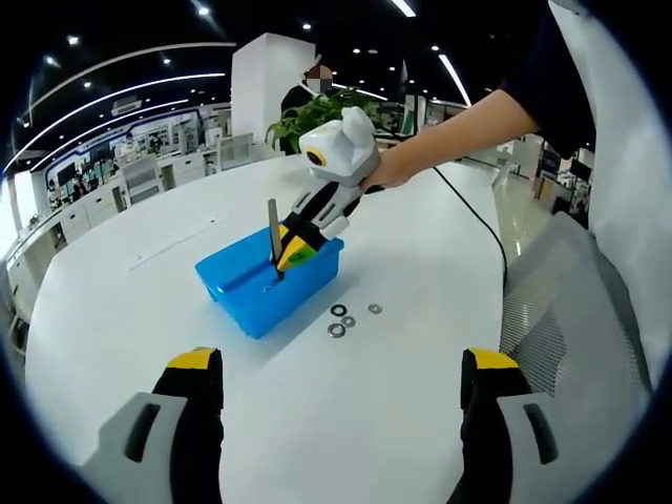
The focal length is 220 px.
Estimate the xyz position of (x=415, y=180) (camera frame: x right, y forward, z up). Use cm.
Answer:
(30.4, 83.5, 29.5)

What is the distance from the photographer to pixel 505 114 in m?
0.17

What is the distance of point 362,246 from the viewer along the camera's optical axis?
385mm

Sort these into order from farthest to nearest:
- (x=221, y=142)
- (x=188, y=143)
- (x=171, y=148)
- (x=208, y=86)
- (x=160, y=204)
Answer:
1. (x=171, y=148)
2. (x=208, y=86)
3. (x=188, y=143)
4. (x=221, y=142)
5. (x=160, y=204)

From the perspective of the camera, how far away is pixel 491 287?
0.29 metres

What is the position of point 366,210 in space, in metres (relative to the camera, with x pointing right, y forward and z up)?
(0.063, 0.525, 0.101)

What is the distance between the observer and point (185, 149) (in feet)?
7.87

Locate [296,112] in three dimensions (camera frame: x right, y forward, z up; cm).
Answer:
(-16.3, 69.3, 51.7)

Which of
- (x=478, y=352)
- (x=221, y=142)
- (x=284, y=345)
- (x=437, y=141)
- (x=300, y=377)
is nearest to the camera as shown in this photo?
(x=478, y=352)

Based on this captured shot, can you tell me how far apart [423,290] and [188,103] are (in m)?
6.32

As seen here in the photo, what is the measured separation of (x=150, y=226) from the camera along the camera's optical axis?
44.8 centimetres

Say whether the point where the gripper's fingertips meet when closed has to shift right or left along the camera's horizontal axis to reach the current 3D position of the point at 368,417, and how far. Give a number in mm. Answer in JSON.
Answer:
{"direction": "right", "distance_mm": 20}

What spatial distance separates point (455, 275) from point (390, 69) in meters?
5.36

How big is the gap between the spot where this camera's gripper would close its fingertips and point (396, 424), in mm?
102

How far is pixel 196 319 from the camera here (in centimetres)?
22.7

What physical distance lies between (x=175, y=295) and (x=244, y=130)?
3.53 meters

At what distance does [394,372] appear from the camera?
0.623 feet

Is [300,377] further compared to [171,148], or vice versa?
[171,148]

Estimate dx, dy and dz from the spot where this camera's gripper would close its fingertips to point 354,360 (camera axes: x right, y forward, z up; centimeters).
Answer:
(1.0, 8.6, -4.9)

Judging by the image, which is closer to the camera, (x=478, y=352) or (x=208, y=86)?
(x=478, y=352)

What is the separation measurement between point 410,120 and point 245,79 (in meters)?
2.70

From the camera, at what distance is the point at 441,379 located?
0.18 m

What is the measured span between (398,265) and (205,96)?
626.3cm

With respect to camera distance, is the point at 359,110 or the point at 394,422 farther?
the point at 359,110

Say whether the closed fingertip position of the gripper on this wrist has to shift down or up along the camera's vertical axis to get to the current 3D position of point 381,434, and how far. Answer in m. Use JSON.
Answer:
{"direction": "down", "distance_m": 0.092}

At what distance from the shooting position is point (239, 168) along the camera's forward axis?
39.45 inches

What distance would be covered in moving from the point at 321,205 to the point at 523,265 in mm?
358
